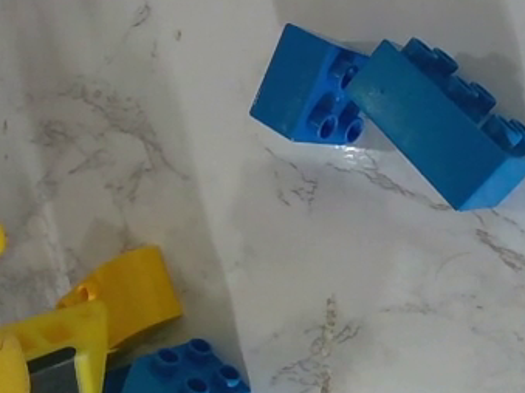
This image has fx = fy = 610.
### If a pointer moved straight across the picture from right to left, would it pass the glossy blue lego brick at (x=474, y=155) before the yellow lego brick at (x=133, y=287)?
Yes

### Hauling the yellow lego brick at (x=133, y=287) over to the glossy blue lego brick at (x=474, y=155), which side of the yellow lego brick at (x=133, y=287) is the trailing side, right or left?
Left

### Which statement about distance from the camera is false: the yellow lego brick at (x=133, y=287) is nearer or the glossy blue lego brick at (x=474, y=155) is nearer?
The yellow lego brick is nearer

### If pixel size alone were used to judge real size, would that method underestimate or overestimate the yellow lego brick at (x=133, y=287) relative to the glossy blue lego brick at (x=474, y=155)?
Underestimate

